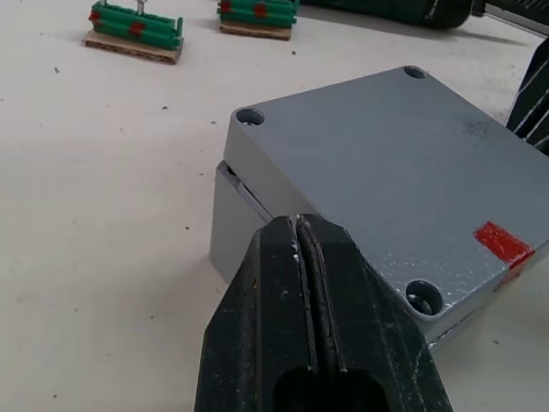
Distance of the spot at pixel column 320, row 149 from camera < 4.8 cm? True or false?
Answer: false
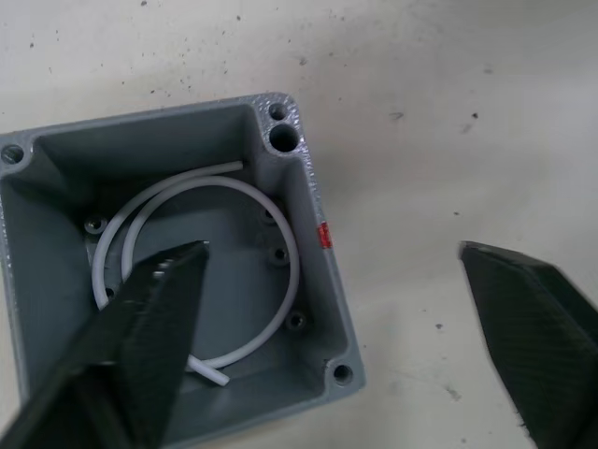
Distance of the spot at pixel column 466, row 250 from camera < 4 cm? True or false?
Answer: false
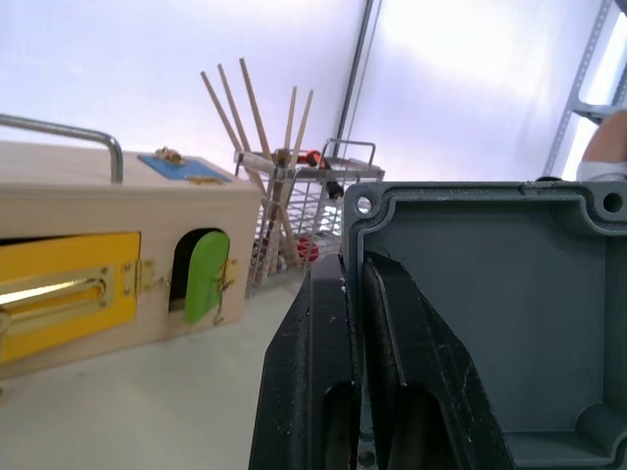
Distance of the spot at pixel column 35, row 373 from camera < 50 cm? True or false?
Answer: true
